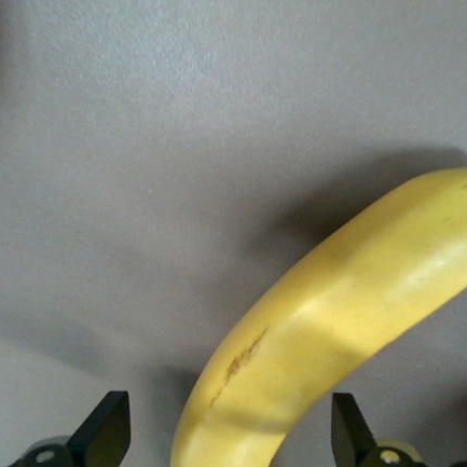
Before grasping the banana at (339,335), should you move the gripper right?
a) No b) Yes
b
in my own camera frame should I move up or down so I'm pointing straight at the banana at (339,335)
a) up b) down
a
